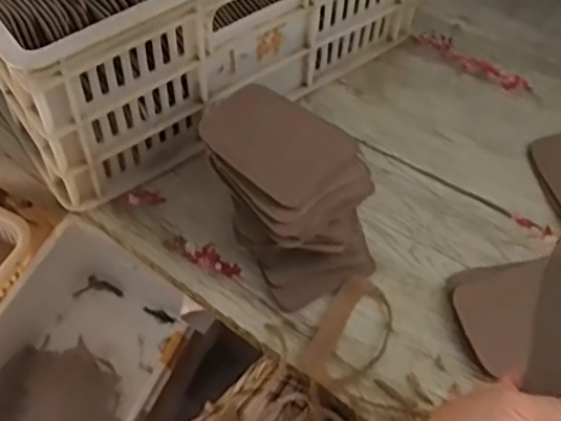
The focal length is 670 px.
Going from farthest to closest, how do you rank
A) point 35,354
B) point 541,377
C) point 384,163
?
point 35,354, point 384,163, point 541,377

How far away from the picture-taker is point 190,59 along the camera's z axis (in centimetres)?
53.9

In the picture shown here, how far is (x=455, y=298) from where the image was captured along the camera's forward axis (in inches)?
21.30

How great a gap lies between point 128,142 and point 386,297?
9.64 inches

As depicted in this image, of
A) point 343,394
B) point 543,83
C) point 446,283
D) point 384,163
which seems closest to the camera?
point 343,394

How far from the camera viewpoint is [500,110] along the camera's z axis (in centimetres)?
68.2

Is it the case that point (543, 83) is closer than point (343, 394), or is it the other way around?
point (343, 394)

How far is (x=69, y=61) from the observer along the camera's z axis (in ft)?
1.477

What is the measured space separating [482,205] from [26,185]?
2.985ft

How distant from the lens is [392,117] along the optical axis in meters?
0.672

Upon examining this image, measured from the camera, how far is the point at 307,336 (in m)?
0.529

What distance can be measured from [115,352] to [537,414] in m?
0.856

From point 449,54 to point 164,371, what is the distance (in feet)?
1.764

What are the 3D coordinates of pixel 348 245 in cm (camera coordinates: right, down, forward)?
(5.2, 2.6, 54.5)

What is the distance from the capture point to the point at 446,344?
52.7cm

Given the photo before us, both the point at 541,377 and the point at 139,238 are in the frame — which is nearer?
the point at 541,377

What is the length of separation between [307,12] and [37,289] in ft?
2.157

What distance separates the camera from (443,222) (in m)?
0.599

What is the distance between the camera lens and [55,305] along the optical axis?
1103 mm

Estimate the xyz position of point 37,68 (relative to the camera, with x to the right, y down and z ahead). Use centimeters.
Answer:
(-16.7, -9.7, 43.9)

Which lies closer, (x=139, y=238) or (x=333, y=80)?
(x=139, y=238)

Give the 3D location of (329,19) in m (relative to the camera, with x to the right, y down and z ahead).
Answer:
(0.047, -0.183, 0.631)

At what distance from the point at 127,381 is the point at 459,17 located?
73.1 centimetres
